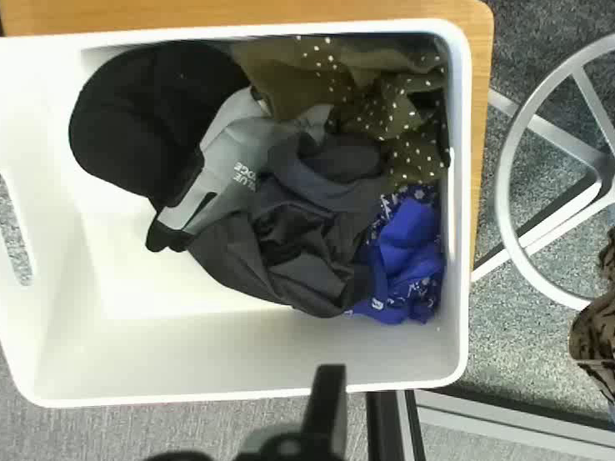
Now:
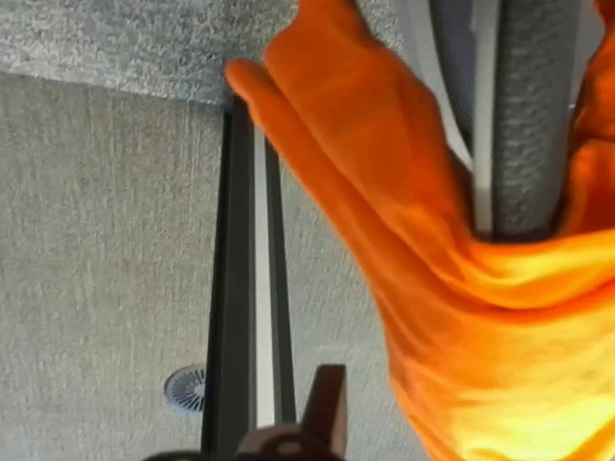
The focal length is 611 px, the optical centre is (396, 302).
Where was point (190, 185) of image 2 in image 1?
hidden
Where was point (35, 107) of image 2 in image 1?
hidden
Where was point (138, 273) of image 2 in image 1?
out of view
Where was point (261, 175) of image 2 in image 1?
[411, 451]
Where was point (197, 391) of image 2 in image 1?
out of view
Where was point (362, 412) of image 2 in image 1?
out of view
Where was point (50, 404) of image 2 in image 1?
out of view
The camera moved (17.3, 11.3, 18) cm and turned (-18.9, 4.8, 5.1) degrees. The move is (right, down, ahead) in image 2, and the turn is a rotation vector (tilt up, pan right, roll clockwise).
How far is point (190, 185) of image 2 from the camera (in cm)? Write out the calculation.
Match in image 1: hidden, so can't triangulate
Depth by eye: about 143.2 cm
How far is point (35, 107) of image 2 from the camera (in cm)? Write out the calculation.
Match in image 1: hidden, so can't triangulate
Depth by eye: about 126.7 cm
